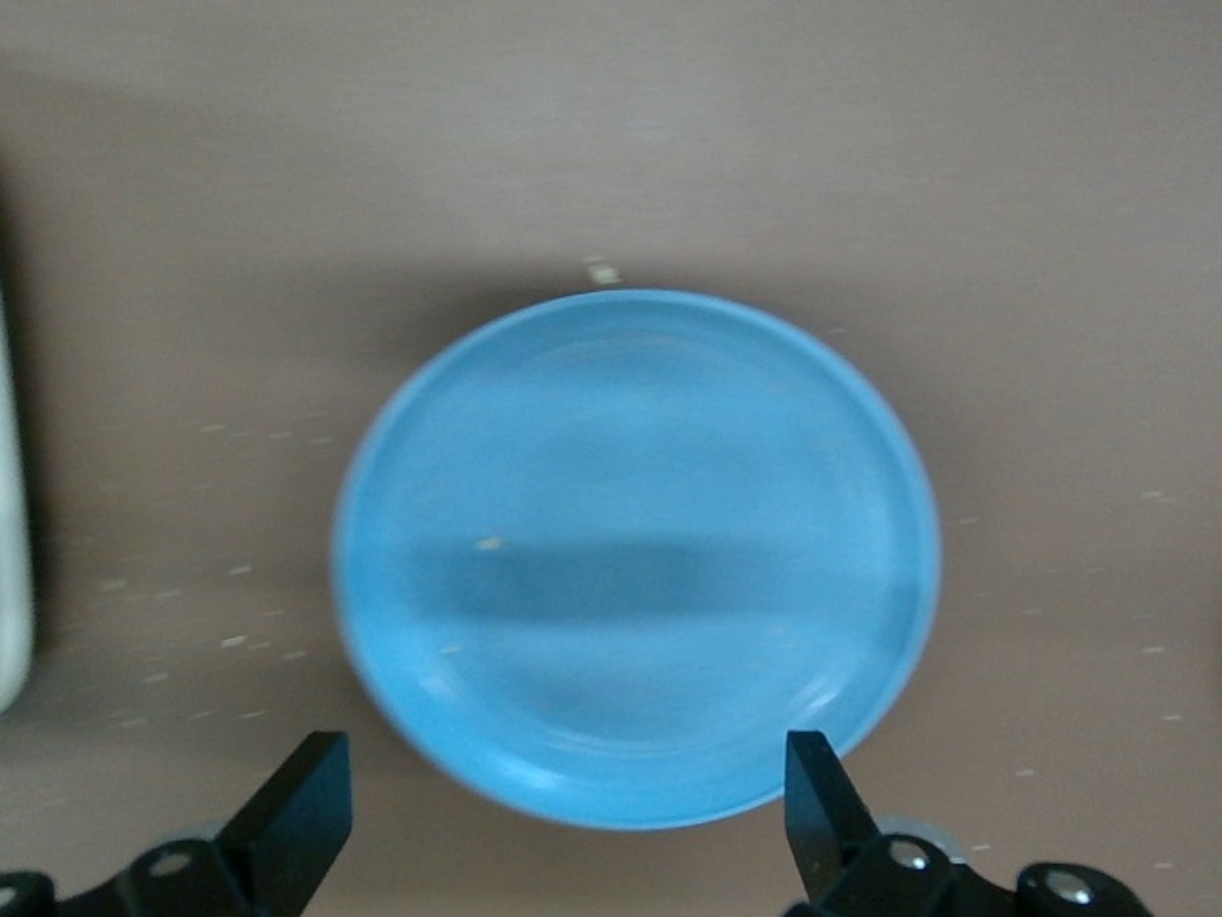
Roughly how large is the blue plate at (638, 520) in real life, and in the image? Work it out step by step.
Physical span ≈ 19.9 cm
Edge pixels: (335, 559), (938, 559)
Span in pixels = 938 - 335 = 603 px
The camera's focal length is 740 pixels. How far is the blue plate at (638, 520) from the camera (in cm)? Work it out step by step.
Distance = focal length · physical span / span in pixels = 740 · 19.9 / 603 = 24.4 cm
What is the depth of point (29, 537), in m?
0.264
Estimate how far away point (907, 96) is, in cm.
22.5
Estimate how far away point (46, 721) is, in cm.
28.9
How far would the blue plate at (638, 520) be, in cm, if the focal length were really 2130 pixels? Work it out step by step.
Distance = focal length · physical span / span in pixels = 2130 · 19.9 / 603 = 70.3 cm
